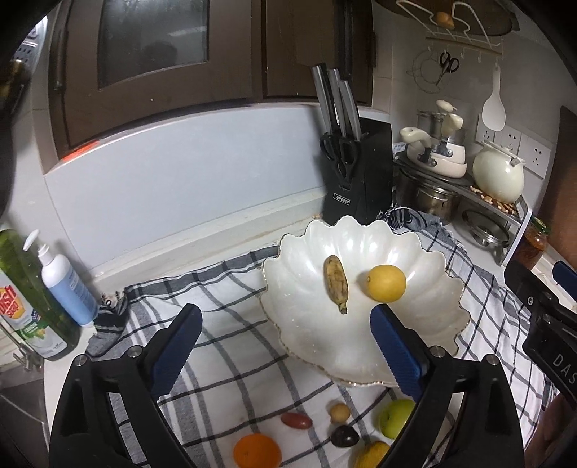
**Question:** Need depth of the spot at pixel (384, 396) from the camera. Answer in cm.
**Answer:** Around 19.8 centimeters.

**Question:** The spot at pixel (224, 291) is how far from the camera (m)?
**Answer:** Around 0.333 meters.

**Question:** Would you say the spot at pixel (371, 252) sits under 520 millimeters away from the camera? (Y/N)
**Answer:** Y.

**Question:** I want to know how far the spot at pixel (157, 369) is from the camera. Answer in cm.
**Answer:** Around 6.1 centimeters.

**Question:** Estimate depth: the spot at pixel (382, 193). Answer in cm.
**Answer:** Around 44.3 centimeters.

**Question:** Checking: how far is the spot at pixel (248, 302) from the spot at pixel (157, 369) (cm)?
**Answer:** Around 26.1 centimeters.

